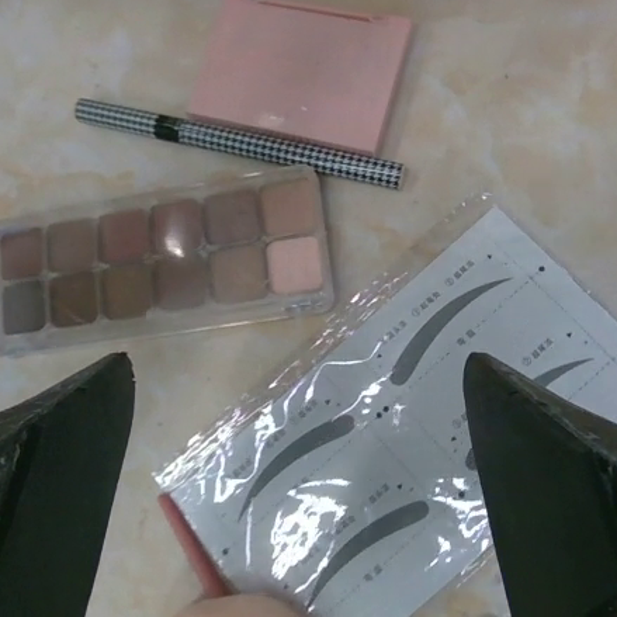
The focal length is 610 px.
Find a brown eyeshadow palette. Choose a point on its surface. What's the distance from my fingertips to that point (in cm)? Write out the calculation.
Where the fingertips would meet: at (299, 367), depth ≈ 14.9 cm
Brown eyeshadow palette: at (197, 257), depth ≈ 22.5 cm
Forward = object depth - fingertip depth = 22.5 - 14.9 = 7.6 cm
Right of the fingertips ≈ -4.0 cm
Down from the fingertips ≈ -3.0 cm
Distance = sqrt(forward^2 + right^2 + down^2) = sqrt(7.6^2 + (-4.0)^2 + (-3.0)^2) = 9.1 cm
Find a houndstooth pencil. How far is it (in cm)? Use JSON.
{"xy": [338, 163], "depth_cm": 21.6}
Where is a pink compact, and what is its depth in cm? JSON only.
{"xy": [300, 75], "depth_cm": 22.4}
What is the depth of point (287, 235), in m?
0.220
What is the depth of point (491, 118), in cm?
21.5
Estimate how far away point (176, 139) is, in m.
0.232
